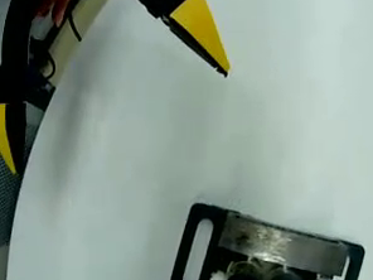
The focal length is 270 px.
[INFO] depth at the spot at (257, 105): 21 centimeters
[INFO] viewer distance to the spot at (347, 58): 21 centimeters
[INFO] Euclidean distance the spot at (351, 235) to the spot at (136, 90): 22 centimeters
